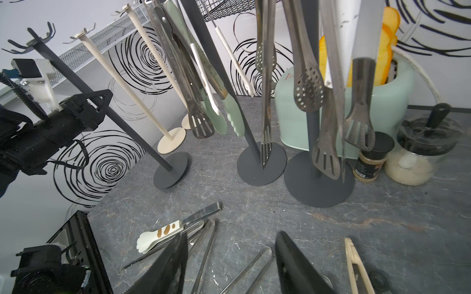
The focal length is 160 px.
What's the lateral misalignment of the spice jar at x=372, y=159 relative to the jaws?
23.9 cm right.
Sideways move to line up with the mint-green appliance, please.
24.3 cm right.
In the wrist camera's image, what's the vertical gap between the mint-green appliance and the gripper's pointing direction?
3.4 cm up.
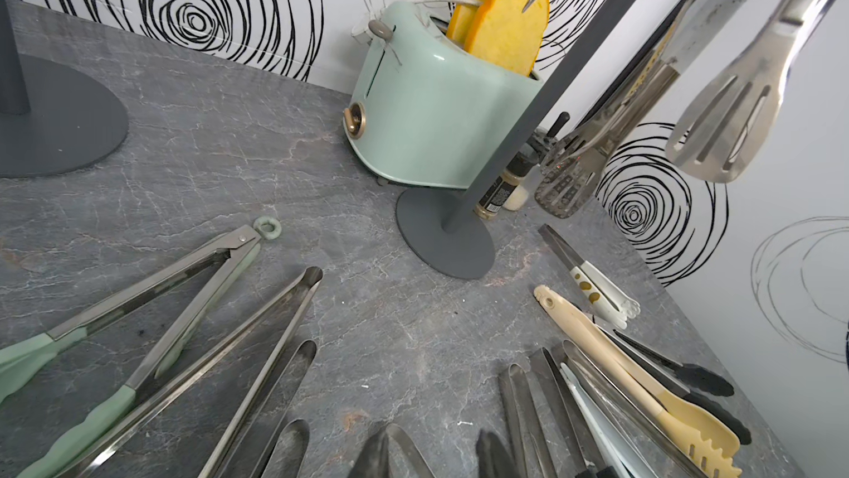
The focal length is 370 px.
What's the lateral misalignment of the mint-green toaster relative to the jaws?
0.6 cm right.
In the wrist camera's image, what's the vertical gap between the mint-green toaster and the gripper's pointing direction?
1.8 cm up.
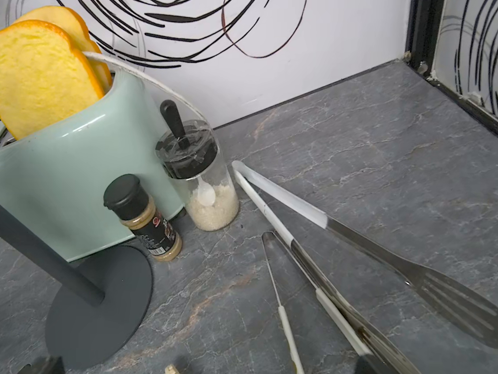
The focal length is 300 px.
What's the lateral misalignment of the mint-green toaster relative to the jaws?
16.6 cm left.
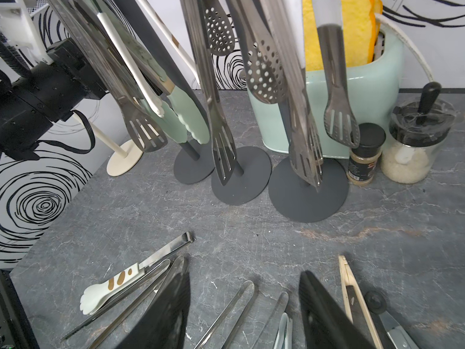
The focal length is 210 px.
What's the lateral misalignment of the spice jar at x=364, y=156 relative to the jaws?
16.4 cm right.
